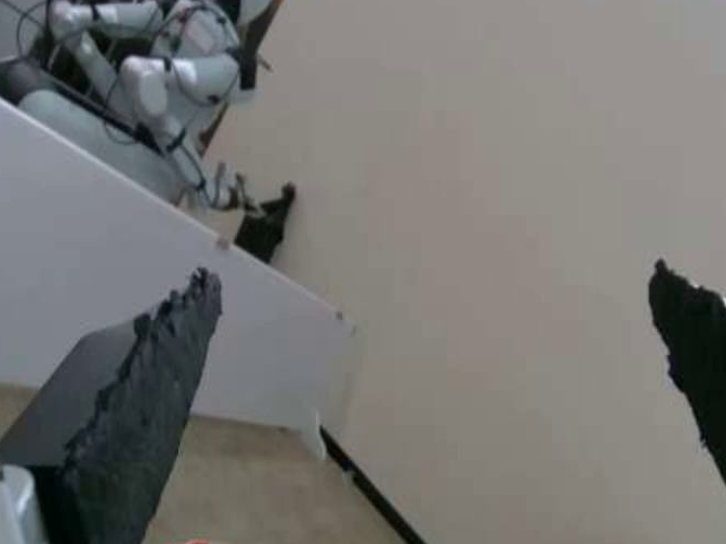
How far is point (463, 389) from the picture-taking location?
2.030m

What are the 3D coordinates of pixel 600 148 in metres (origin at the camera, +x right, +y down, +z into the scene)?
(0.900, -0.353, 1.974)

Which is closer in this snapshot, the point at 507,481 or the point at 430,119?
the point at 507,481

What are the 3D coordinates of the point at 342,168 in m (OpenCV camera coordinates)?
(-0.088, -0.354, 2.465)

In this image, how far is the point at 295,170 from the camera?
257.8cm

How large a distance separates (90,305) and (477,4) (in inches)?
70.78

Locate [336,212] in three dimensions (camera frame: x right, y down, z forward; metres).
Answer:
(-0.117, -0.201, 2.436)

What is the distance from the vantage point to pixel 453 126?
2258mm

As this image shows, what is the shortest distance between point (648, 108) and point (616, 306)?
569 mm

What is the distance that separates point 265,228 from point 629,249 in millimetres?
1500

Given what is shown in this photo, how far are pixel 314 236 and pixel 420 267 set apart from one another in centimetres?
53.6

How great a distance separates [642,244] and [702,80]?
491mm

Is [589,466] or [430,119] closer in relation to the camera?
[589,466]

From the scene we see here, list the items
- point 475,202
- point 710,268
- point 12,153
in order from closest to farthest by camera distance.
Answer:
point 12,153 < point 710,268 < point 475,202

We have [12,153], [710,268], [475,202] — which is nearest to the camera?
[12,153]

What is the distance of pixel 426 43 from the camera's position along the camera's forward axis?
238.2 centimetres

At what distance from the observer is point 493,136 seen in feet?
7.123

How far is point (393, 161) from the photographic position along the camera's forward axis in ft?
7.732

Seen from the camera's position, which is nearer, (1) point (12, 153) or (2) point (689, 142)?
(1) point (12, 153)

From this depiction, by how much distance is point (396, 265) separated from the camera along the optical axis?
225.6cm

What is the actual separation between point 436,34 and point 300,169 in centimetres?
78.0

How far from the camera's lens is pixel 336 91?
8.384ft

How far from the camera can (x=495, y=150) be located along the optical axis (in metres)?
2.155
